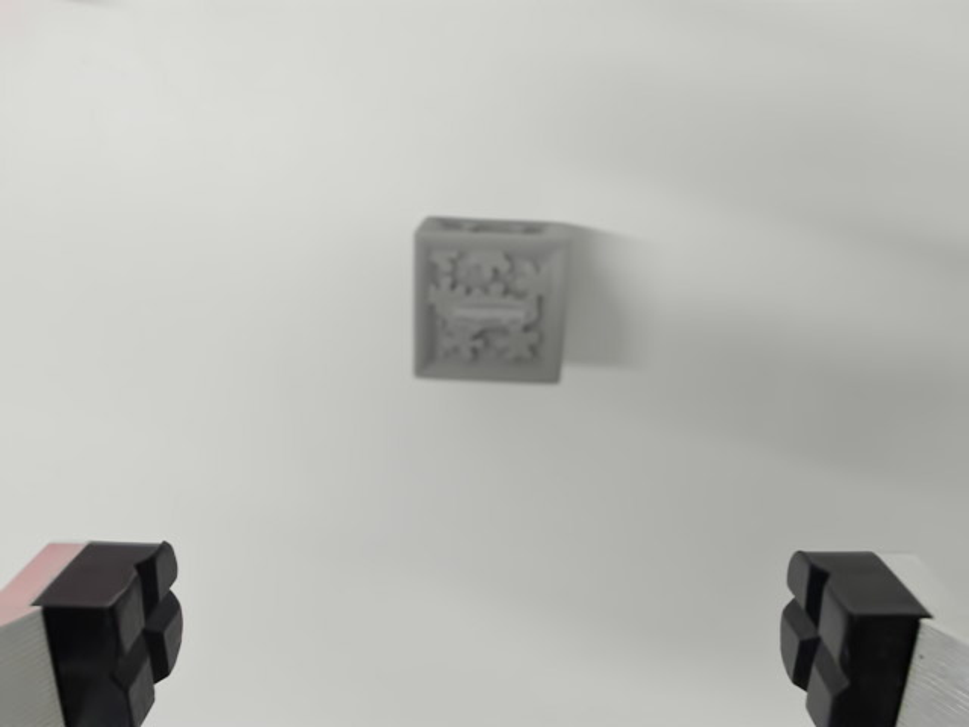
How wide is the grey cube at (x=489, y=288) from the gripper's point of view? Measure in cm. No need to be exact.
5 cm
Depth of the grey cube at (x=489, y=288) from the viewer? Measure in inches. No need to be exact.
11 in
